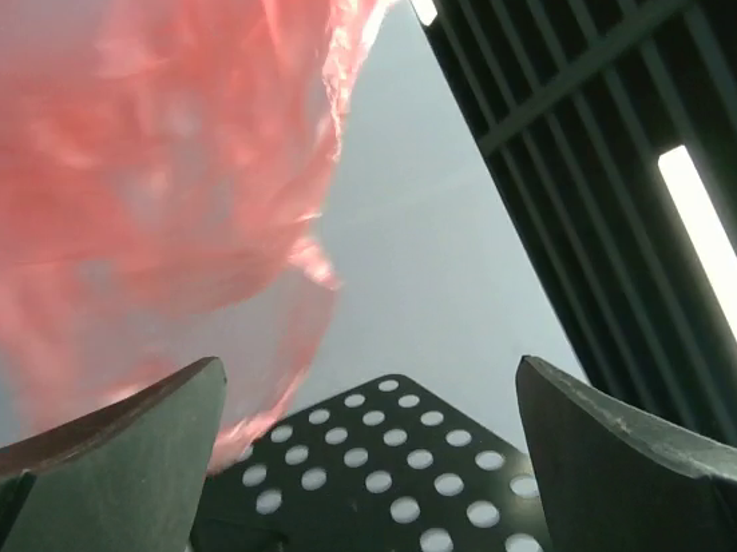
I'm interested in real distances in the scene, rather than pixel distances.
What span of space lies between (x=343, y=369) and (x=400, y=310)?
0.10 meters

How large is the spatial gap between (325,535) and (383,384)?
21.4cm

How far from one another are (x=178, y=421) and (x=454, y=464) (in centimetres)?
36.3

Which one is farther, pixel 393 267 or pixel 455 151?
pixel 455 151

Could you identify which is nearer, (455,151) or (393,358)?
(393,358)

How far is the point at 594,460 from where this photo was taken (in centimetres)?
9.4

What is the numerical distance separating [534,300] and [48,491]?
0.69 m

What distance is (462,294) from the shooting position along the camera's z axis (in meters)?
0.68

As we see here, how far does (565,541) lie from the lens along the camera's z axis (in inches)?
4.30

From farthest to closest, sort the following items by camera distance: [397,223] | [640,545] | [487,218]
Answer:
[487,218] > [397,223] > [640,545]

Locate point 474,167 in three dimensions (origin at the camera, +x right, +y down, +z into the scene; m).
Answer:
(0.145, -0.149, 0.728)

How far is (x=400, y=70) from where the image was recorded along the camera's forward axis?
28.21 inches

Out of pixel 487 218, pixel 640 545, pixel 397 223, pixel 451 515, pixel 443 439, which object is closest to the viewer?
pixel 640 545

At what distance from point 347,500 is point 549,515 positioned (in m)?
0.33

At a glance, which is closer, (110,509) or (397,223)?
(110,509)

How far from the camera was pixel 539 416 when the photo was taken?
0.13 m

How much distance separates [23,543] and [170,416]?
0.150 ft

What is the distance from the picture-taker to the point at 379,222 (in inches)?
26.12

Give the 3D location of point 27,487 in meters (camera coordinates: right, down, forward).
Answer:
(-0.043, 0.026, 0.064)

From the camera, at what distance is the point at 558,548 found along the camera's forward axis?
0.11m

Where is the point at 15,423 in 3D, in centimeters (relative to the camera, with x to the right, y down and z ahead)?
(-33.5, 13.9, 49.1)

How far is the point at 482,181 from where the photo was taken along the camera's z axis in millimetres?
727

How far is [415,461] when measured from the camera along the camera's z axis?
446 mm
